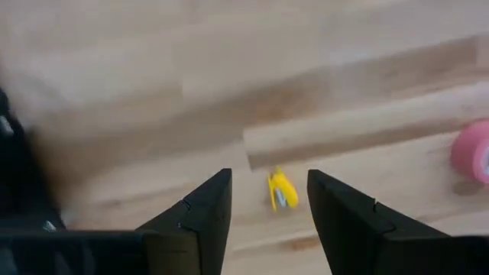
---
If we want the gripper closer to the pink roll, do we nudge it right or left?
right
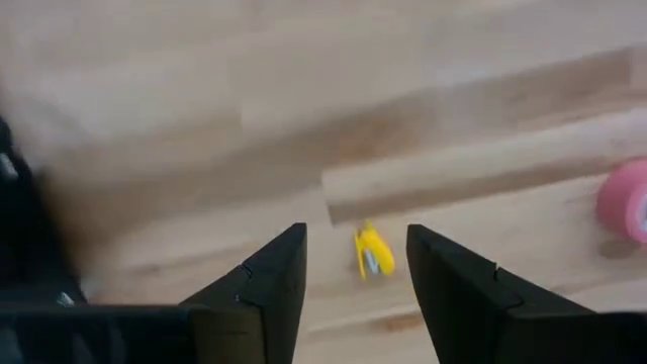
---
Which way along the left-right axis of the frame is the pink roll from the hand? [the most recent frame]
right
